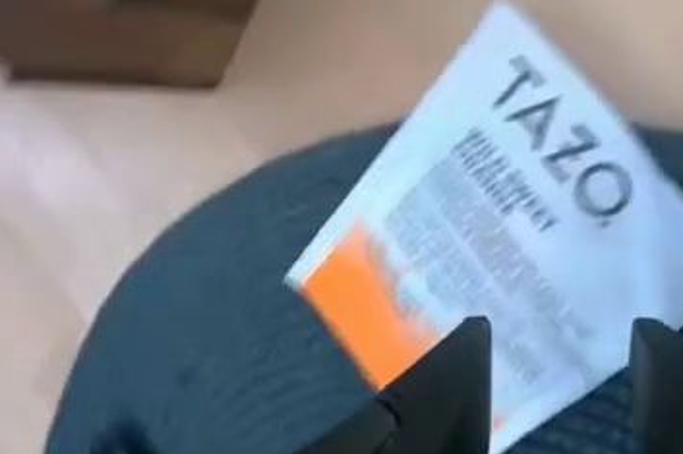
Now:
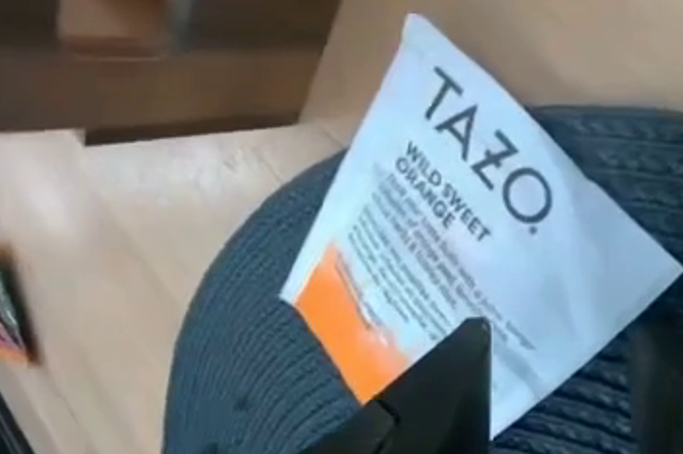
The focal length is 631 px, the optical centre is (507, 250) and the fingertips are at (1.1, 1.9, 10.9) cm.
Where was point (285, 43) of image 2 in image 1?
[212, 12]
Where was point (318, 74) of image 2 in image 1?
[241, 46]
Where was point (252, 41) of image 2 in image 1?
[184, 6]
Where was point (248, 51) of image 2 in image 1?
[180, 15]
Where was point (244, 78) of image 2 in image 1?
[175, 39]
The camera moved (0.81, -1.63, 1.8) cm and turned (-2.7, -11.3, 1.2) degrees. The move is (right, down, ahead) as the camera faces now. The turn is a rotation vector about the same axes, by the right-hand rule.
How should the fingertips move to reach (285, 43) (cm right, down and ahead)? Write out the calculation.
Same point in image 1: (212, 12)
Lens distortion: small
Without the rotation = (212, 12) rotated by (2.7, 11.3, -1.2) degrees = (344, 0)
Disparity in x = 344 - 285 = 59 px
Pixels from centre = 344 - 507 = -163 px
Depth = (focal length · move right - pixels from centre · move ahead) / disparity = (631 · 0.81 - (-163) · 1.8) / 59 = (511.11 - (-293.4)) / 59 = 804.51 / 59 = 13.6 cm
Right of the camera = (x - centre x) · depth / focal length = (285 - 507) · 13.6 / 631 = -4.8 cm
Down from the camera = (y - centre y) · depth / focal length = (43 - 250) · 13.6 / 631 = -4.5 cm
From the fingertips = (right, down, depth) - fingertips = (-4.8, -4.5, 13.6) - (1.1, 1.9, 10.9) = (-5.9, -6.4, 2.7) cm
Between the fingers? no
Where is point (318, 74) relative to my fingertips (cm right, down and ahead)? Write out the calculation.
Same point in image 1: (241, 46)
Lens distortion: small
Without the rotation = (241, 46) rotated by (2.7, 11.3, -1.2) degrees = (371, 30)
Disparity in x = 371 - 318 = 53 px
Pixels from centre = 371 - 507 = -136 px
Depth = (focal length · move right - pixels from centre · move ahead) / disparity = (631 · 0.81 - (-136) · 1.8) / 53 = (511.11 - (-244.8)) / 53 = 755.91 / 53 = 14.3 cm
Right of the camera = (x - centre x) · depth / focal length = (318 - 507) · 14.3 / 631 = -4.3 cm
Down from the camera = (y - centre y) · depth / focal length = (74 - 250) · 14.3 / 631 = -4.0 cm
From the fingertips = (right, down, depth) - fingertips = (-4.3, -4.0, 14.3) - (1.1, 1.9, 10.9) = (-5.4, -5.9, 3.4) cm
Between the fingers? no
